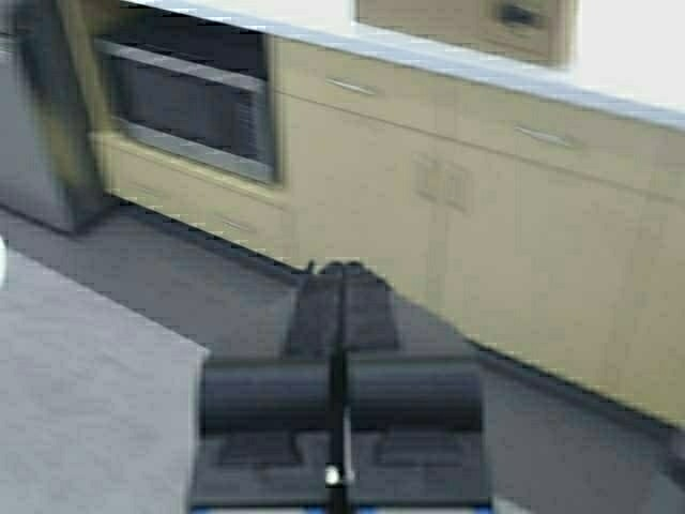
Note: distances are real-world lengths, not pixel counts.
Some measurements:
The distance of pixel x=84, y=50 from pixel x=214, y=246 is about 66 cm.
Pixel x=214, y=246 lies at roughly 210 cm from the camera.
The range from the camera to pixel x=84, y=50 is 184 cm.
